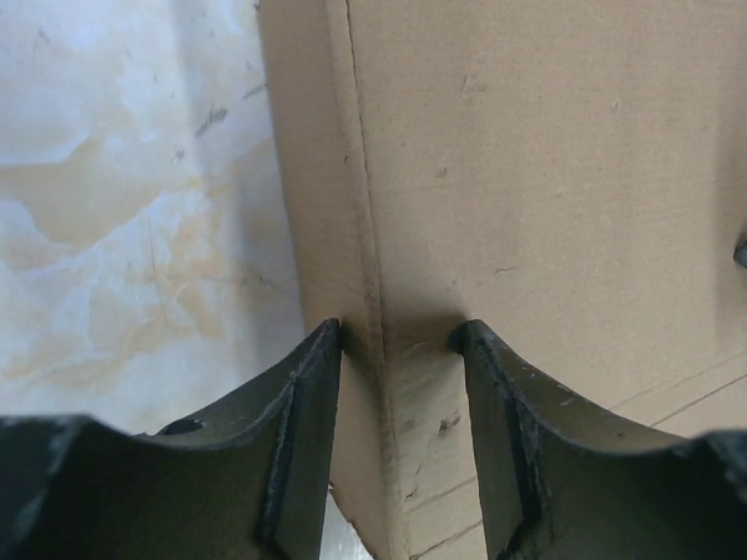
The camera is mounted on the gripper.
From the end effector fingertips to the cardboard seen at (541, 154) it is 7.0 centimetres.
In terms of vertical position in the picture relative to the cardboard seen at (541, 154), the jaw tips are further down.
